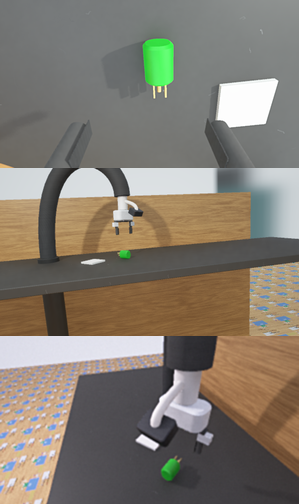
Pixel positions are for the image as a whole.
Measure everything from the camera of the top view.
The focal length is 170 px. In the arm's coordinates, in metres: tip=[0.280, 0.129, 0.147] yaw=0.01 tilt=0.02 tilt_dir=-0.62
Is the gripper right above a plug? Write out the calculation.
Plug: pixel (158, 63)
Where the gripper would land: (146, 73)
Offset right in the picture ≈ 0.011 m
Offset up in the picture ≈ 0.013 m
Picture right, in the arm's axes = (cos(yaw), sin(yaw)) = (cos(0.01), sin(0.01)) = (1.000, 0.010)
Picture up, in the arm's axes = (-sin(yaw), cos(yaw)) = (-0.010, 1.000)
Move = offset right * picture right + offset up * picture up = 0.011 * (1.000, 0.010) + 0.013 * (-0.010, 1.000) = (0.011, 0.013) m
New position = tip + move = (0.280, 0.129) + (0.011, 0.013) = (0.291, 0.142) m
Distance to move = sqrt(0.011^2 + 0.013^2) = 0.017 m
Lined up (within 0.02 m)? 0.017 < 0.02, so yes
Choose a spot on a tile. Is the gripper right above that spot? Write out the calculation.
Tile: pixel (245, 102)
Where the gripper would land: (146, 73)
Offset right in the picture ≈ 0.128 m
Offset up in the picture ≈ -0.054 m
Picture right, in the arm's axes = (cos(yaw), sin(yaw)) = (cos(0.01), sin(0.01)) = (1.000, 0.010)
Picture up, in the arm's axes = (-sin(yaw), cos(yaw)) = (-0.010, 1.000)
Move = offset right * picture right + offset up * picture up = 0.128 * (1.000, 0.010) + (-0.054) * (-0.010, 1.000) = (0.129, -0.053) m
New position = tip + move = (0.280, 0.129) + (0.129, -0.053) = (0.409, 0.076) m
Distance to move = sqrt(0.129^2 + (-0.053)^2) = 0.139 m
Lined up (within 0.02 m)? 0.139 >= 0.02, so no
